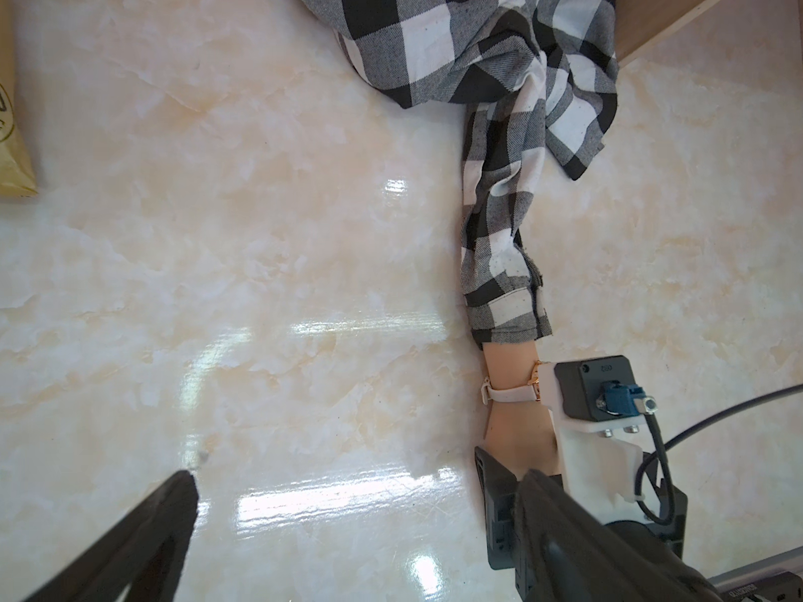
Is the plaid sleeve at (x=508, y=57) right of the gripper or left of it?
Right

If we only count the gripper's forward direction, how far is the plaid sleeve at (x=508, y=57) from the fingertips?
0.256 m

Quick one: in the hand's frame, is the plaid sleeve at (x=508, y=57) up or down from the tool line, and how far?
0.126 m up

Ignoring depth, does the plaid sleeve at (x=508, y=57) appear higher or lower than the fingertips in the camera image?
Higher

